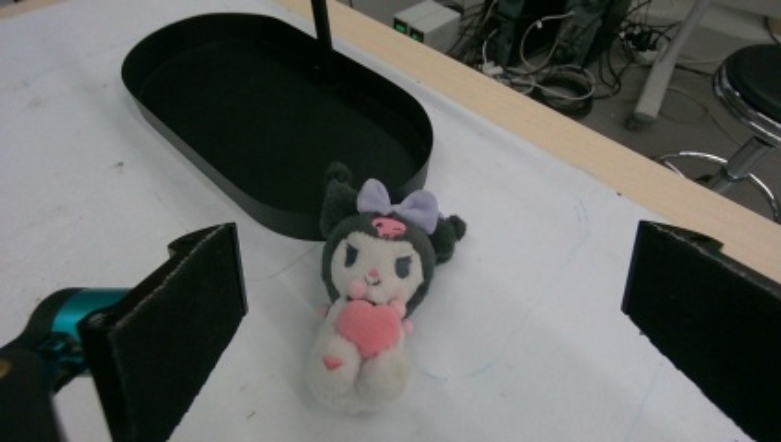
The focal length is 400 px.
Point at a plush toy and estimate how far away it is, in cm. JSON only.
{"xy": [389, 242], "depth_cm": 20.4}
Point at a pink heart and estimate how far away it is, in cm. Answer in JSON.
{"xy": [367, 323], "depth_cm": 18.0}
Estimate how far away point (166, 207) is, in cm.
28.4
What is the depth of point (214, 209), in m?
0.285
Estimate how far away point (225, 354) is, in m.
0.222
